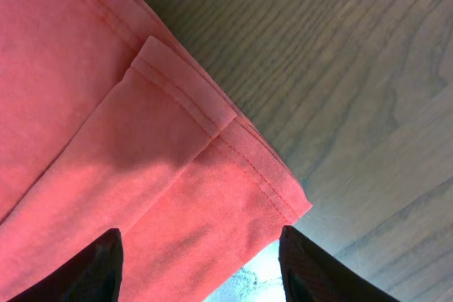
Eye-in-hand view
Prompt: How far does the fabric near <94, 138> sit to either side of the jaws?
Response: Left 59 millimetres.

